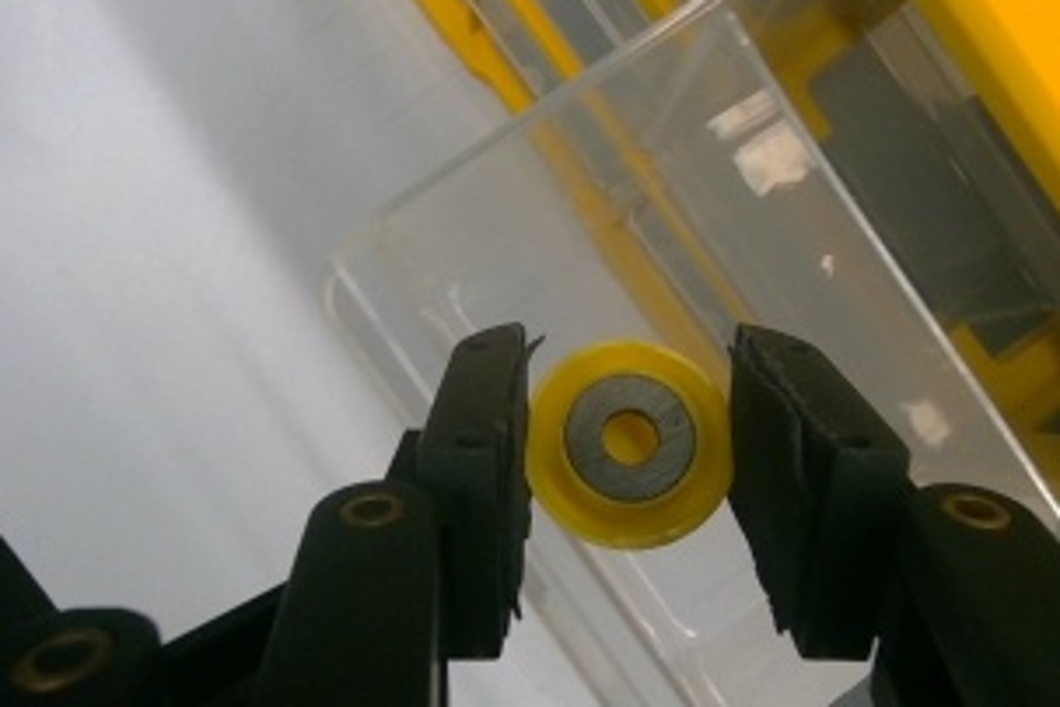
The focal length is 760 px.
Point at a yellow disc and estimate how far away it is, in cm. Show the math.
Pixel: (624, 393)
Edges: (629, 344), (629, 547)
Apparent size = 547 - 344 = 203 px
Physical size ~ 2.3 cm
Depth = focal length * physical size / apparent size = 760 * 2.3 / 203 = 8.6 cm
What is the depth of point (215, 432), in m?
0.394
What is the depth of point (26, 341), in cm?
38.4
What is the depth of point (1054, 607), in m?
0.057
